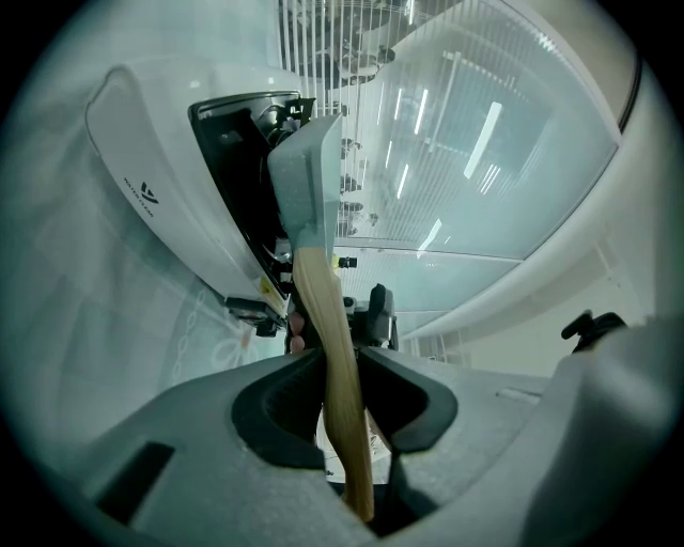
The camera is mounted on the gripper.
Prompt: I need to know which of the spot at (377, 268) and the spot at (223, 317) is farther from the camera.
1: the spot at (377, 268)
2: the spot at (223, 317)
Response: 1: the spot at (377, 268)

Prompt: What depth does the camera see the spot at (233, 318) at?
1: 20cm
2: 11cm
Response: 1: 20cm

Prompt: Okay, the spot at (441, 297) versus the spot at (454, 221): which one's closer to the camera?
1: the spot at (441, 297)
2: the spot at (454, 221)
Response: 2: the spot at (454, 221)

Prompt: depth of the spot at (259, 343)
1: 48cm
2: 28cm
Response: 2: 28cm

Prompt: So how far away from us is the spot at (346, 288) in this picture?
1: 129cm
2: 689cm
3: 394cm
4: 225cm
Response: 1: 129cm

Prompt: In three-dimensional space, how far apart are the spot at (377, 268) and the spot at (441, 297)?
1: 386cm
2: 143cm
3: 87cm
4: 235cm
Response: 3: 87cm

